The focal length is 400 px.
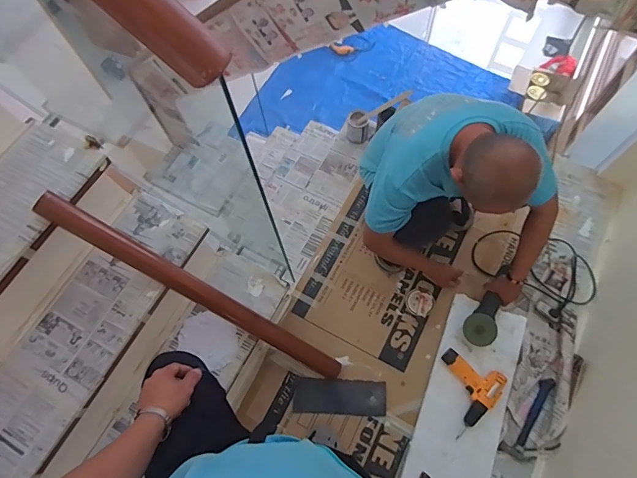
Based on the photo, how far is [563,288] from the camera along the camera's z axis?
141.8 cm

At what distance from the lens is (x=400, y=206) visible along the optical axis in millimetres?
1124

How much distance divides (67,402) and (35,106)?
0.81 m

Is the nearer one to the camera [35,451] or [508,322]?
[35,451]

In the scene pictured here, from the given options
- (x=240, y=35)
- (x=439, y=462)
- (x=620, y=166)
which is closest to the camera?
(x=439, y=462)

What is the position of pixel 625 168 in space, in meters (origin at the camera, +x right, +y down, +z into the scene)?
(1.165, -0.266, 1.512)

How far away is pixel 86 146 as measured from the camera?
1056mm

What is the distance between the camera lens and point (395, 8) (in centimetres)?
147.9

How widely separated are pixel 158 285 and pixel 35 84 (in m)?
0.65

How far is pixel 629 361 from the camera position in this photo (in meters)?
1.13

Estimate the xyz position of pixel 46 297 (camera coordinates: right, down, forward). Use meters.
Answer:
(-0.770, 0.165, 1.127)

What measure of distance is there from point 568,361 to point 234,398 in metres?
1.12

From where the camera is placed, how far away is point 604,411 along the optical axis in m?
1.13

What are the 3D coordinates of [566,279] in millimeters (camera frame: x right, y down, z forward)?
(890, 144, 1431)

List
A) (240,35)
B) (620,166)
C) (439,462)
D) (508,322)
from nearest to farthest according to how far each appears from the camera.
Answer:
1. (439,462)
2. (508,322)
3. (620,166)
4. (240,35)

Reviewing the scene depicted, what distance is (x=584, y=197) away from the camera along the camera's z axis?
158.4 cm

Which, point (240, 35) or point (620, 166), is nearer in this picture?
point (620, 166)

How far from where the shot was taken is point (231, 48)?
7.195 ft

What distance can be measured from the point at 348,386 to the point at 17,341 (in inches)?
39.05

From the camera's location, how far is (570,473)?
1.15 metres

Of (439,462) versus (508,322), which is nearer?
(439,462)

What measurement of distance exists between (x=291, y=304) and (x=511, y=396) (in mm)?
802

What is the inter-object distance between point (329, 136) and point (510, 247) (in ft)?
3.98
